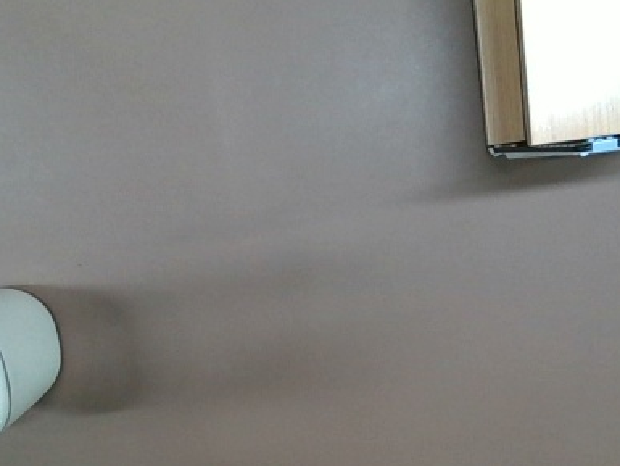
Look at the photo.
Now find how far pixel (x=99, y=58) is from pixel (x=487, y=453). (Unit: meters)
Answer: about 0.577 m
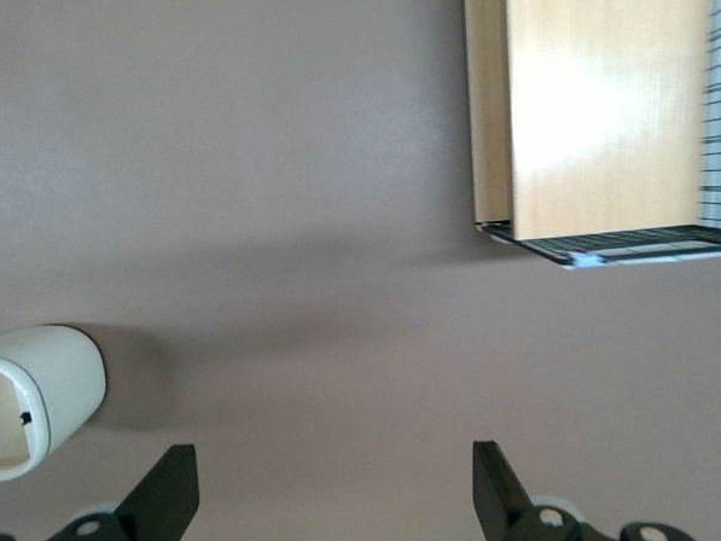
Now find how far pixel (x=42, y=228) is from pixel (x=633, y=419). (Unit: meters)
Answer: about 0.769 m
